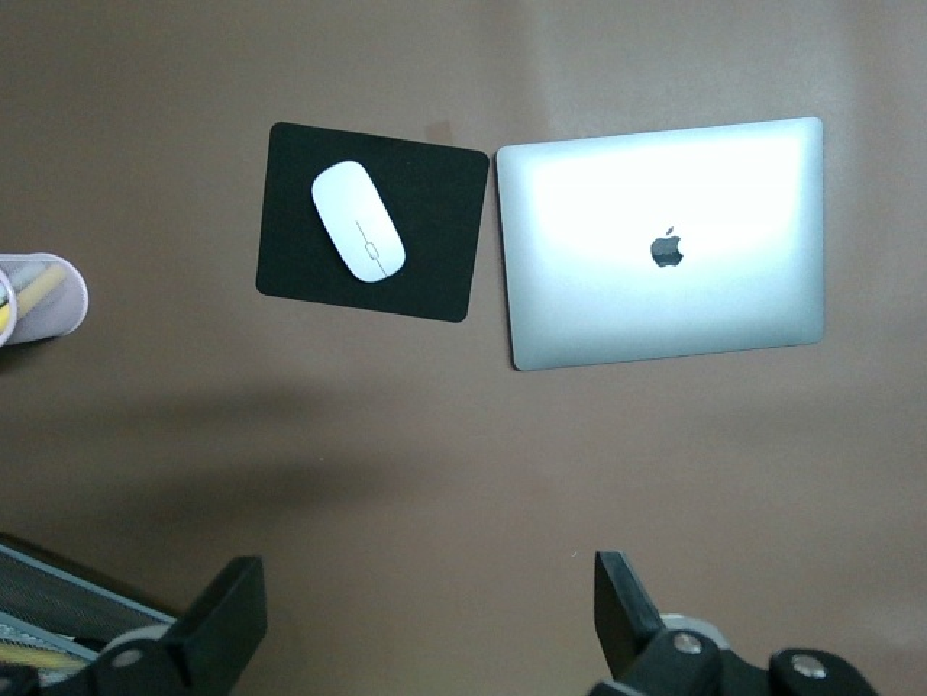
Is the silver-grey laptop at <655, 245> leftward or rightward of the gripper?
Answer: right
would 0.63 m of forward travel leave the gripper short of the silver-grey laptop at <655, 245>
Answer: no
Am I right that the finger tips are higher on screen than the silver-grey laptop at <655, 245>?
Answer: no
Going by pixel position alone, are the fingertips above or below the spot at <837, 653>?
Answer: above
